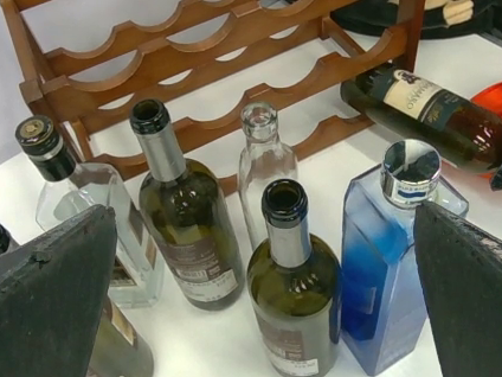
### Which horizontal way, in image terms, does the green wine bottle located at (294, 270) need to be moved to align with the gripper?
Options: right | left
left

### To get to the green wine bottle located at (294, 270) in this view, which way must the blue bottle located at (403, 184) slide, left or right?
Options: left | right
left

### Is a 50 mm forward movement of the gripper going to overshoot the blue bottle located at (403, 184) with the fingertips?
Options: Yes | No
No

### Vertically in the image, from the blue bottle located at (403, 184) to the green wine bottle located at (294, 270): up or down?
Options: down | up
down

